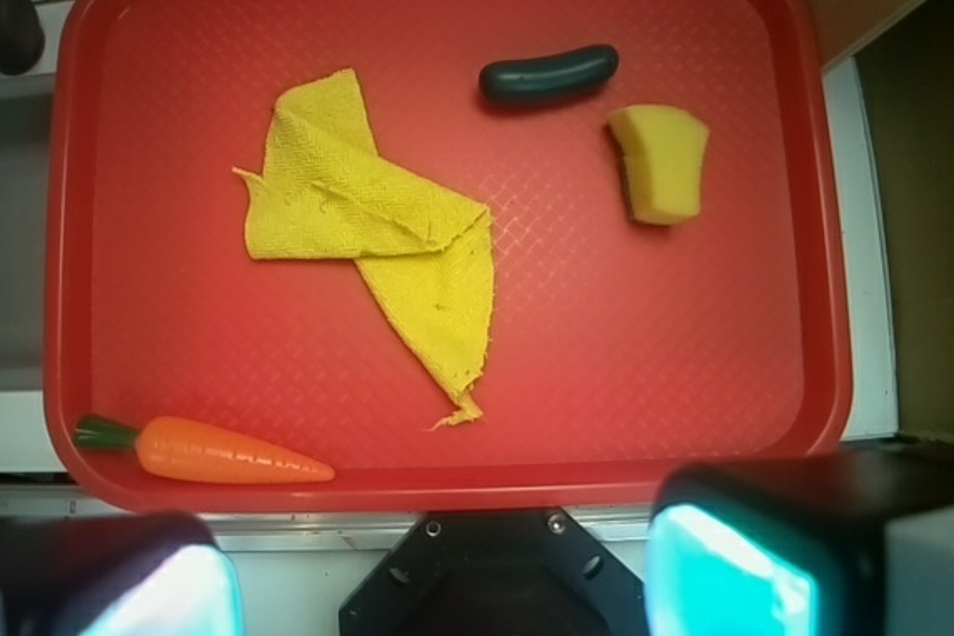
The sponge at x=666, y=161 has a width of 3.7 centimeters.
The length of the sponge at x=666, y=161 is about 5.8 centimeters.
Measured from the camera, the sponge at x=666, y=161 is 25.7 centimeters away.
